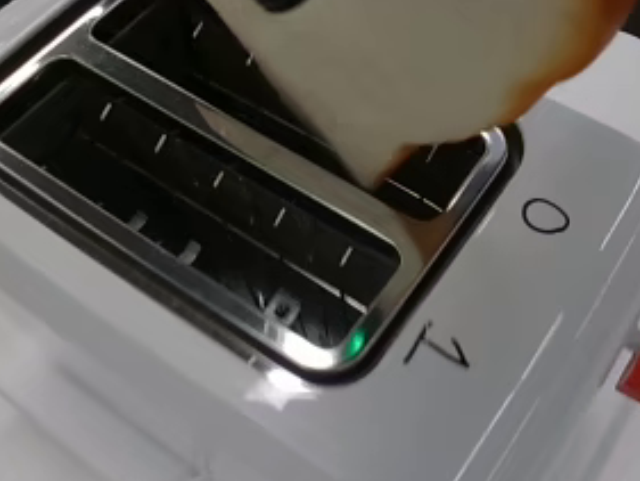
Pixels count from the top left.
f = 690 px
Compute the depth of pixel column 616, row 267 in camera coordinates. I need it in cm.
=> 18.9 cm
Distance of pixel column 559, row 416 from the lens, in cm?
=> 17.6 cm
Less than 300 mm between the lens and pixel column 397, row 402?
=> yes
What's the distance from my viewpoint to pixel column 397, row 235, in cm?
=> 19.4 cm
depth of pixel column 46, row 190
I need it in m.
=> 0.209 m
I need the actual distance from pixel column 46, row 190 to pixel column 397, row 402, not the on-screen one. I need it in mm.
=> 120 mm
